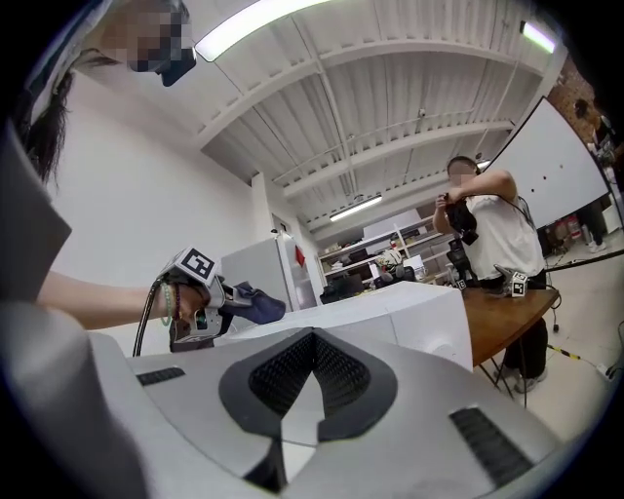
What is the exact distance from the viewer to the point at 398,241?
3121 millimetres

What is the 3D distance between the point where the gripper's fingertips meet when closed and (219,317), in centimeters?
21.7

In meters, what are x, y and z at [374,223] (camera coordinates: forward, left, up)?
(4.005, -1.744, 0.790)

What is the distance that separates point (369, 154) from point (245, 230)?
7.207 ft

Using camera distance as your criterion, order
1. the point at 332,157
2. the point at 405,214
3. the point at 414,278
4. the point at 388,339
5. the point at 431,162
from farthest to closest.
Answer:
1. the point at 405,214
2. the point at 431,162
3. the point at 332,157
4. the point at 414,278
5. the point at 388,339

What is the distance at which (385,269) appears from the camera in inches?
63.73

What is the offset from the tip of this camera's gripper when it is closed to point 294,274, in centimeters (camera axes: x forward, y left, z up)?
(84.7, 11.8, -9.9)

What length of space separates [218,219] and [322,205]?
254.1 cm

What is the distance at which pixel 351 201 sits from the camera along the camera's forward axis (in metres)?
3.536

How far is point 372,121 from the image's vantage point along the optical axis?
1580 millimetres

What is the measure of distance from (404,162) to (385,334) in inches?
138.29

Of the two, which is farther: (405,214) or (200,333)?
(405,214)

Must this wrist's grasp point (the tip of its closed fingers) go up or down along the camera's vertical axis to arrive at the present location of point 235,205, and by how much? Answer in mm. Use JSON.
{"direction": "up", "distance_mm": 586}

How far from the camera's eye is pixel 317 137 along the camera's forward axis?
1.729 m

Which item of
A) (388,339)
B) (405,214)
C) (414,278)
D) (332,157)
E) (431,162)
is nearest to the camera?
(388,339)

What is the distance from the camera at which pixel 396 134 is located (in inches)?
72.47

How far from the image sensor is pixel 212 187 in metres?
1.262

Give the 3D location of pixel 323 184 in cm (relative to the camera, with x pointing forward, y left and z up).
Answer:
(270.0, -17.8, 128.9)

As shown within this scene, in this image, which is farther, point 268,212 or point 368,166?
point 368,166

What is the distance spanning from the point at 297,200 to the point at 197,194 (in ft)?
6.909

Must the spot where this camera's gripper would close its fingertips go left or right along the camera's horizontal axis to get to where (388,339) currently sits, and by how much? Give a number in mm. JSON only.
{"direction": "right", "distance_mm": 101}

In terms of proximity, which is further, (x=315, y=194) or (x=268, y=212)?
(x=315, y=194)

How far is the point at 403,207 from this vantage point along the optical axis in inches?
137.32

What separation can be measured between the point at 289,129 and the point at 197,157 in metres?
1.115

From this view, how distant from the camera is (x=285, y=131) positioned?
1.523 meters

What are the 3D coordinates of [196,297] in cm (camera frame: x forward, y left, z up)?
(20.8, 20.2, -8.0)

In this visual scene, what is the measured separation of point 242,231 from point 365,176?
2588mm
